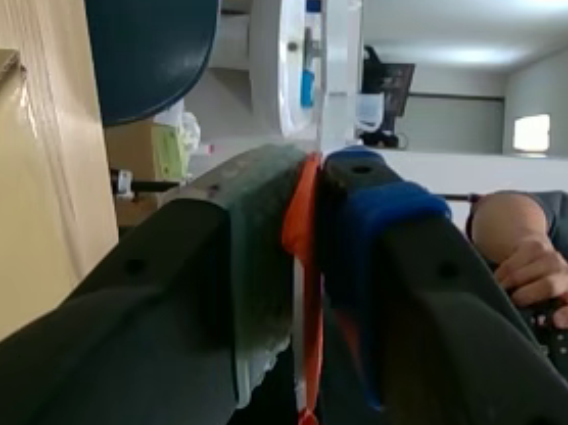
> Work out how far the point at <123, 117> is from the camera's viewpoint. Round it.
61 cm
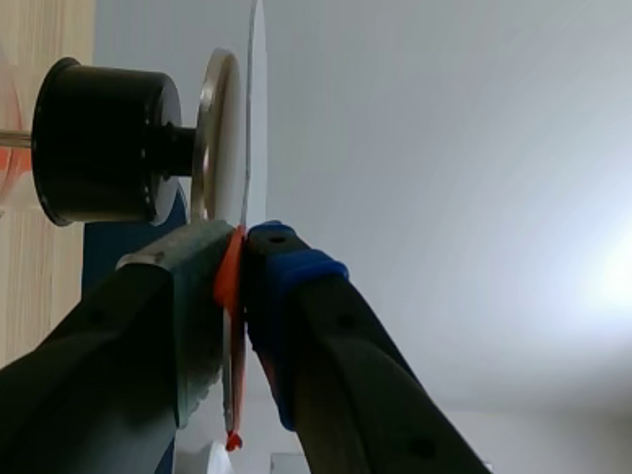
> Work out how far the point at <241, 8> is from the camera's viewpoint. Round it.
109 cm
